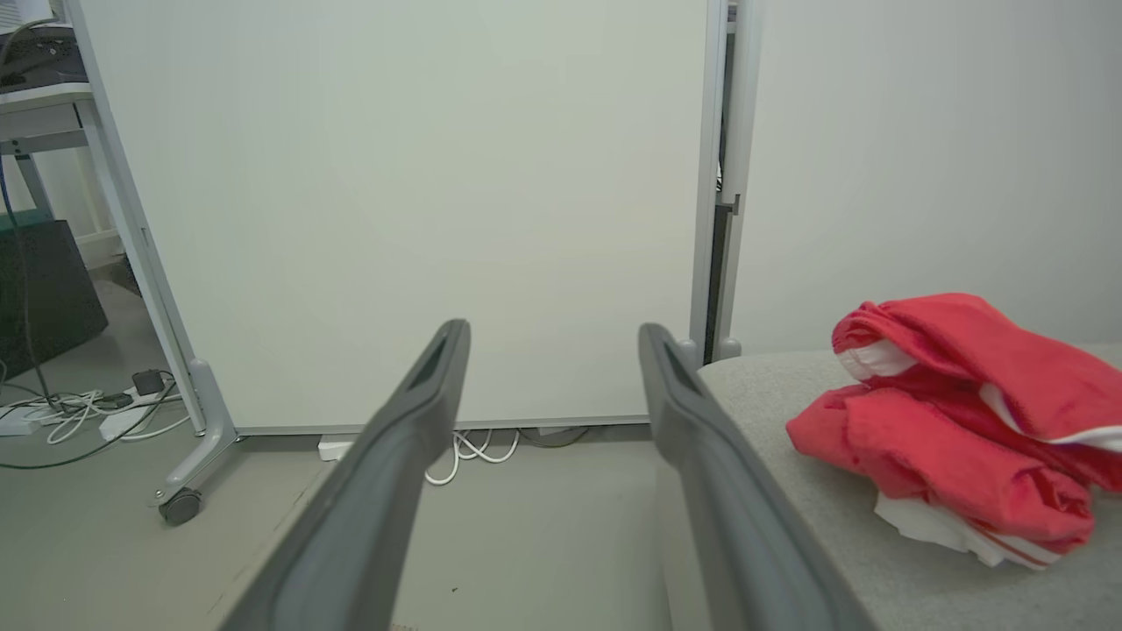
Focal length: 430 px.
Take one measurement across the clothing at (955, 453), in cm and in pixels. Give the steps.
True size ≈ 14.2 cm
Edge pixels: (913, 539), (1019, 327)
Apparent size = sqrt((1019 - 913)^2 + (539 - 327)^2) = 237 px
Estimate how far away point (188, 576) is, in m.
0.662
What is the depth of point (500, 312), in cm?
78.7
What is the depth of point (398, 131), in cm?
67.3
